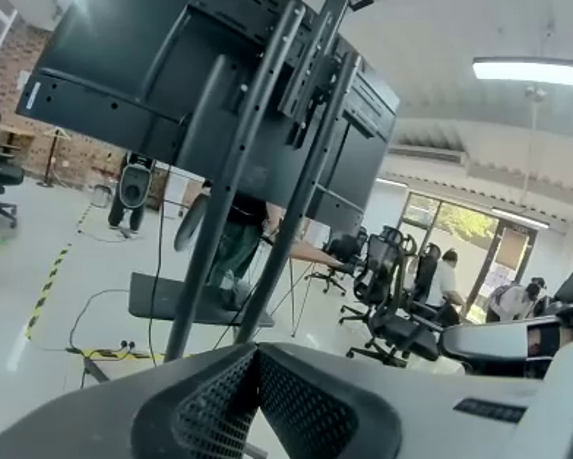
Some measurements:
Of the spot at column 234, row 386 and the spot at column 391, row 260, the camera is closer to the spot at column 234, row 386.
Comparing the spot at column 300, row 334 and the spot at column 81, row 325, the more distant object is the spot at column 300, row 334.
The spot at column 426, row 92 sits 2.44 m from the camera.
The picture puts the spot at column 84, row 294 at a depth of 1.11 m.
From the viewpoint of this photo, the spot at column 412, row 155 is 3.86 m away.
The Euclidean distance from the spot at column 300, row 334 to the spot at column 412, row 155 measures 3.81 m.
